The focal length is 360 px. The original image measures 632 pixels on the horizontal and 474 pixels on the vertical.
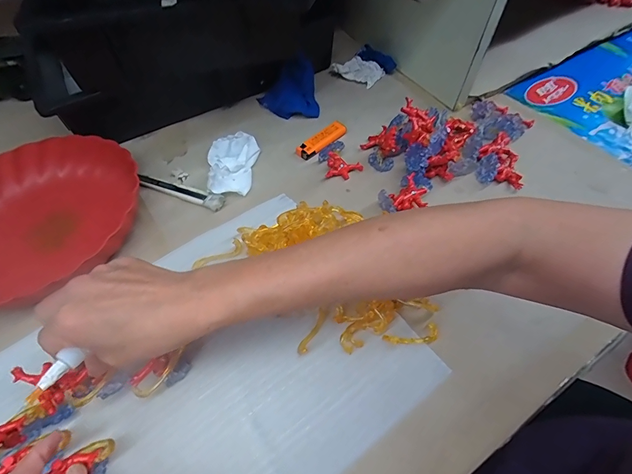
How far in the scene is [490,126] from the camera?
506 mm

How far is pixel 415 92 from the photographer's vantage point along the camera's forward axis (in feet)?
1.93

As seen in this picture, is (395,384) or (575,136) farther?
(575,136)

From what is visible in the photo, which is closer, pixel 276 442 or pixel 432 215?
pixel 432 215

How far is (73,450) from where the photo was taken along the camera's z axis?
0.988 ft

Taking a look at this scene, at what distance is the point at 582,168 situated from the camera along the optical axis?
49.7cm

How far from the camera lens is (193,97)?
20.15 inches

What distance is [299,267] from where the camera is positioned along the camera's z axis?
257 millimetres

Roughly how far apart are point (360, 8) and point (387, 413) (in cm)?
61.4

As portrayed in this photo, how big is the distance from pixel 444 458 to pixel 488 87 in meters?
0.71

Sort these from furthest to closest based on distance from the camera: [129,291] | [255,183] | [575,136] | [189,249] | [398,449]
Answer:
1. [575,136]
2. [255,183]
3. [189,249]
4. [398,449]
5. [129,291]

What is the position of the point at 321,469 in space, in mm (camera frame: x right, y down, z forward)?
(4, 190, 297)

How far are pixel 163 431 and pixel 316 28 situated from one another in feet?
1.90

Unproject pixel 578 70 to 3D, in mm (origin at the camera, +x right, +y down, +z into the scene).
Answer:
(435, -278, 629)

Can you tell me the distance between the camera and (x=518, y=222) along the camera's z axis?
25.1 centimetres

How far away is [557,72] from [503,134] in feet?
0.77

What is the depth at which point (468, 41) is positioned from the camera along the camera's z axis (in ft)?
1.59

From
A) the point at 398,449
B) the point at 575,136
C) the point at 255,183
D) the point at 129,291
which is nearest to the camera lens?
the point at 129,291

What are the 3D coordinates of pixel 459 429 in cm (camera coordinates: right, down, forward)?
(12.2, 16.5, 31.8)

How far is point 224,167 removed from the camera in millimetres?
468

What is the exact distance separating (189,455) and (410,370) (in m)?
0.21

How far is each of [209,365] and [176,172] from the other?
0.27m

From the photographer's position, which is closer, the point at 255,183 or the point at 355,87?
the point at 255,183
